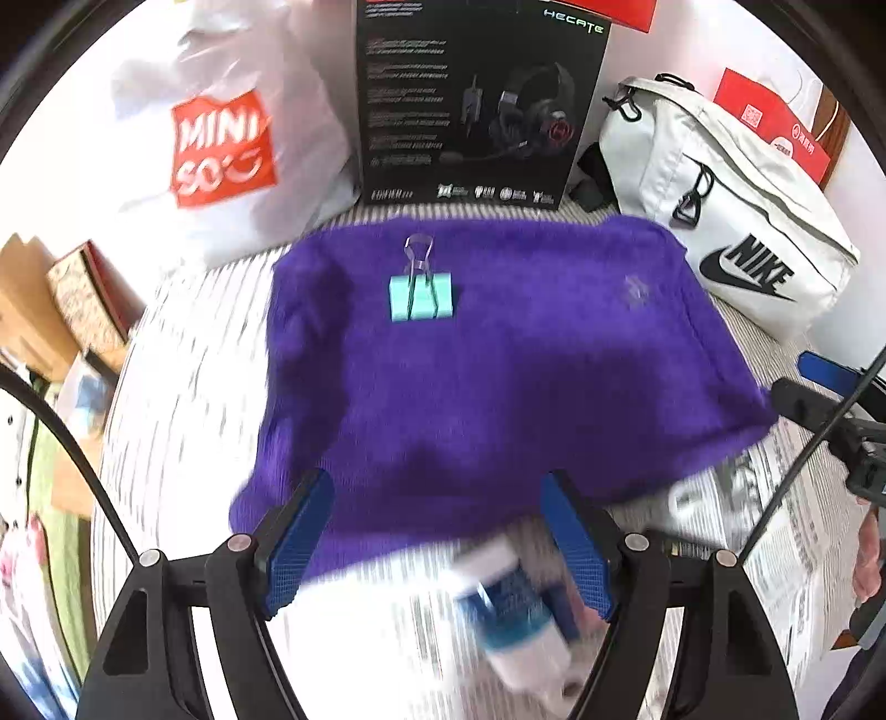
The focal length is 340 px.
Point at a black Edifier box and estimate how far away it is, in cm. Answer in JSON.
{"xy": [475, 93], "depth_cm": 20.6}
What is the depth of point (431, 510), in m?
0.140
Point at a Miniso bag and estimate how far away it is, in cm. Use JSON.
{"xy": [232, 141], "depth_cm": 14.8}
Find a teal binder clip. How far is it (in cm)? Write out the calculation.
Position in the image: (416, 298)
Endpoints: (391, 279), (449, 275)
Span in the image = √((449 - 391)² + (279 - 275)²) = 58 px
True span ≈ 4.0 cm
Distance from the camera = focal length · true span / span in the image = 340 · 4.0 / 58 = 23.4 cm
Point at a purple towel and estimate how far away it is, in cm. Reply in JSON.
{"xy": [586, 353], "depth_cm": 22.3}
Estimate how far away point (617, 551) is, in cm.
6.5
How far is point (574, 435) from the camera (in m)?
0.193
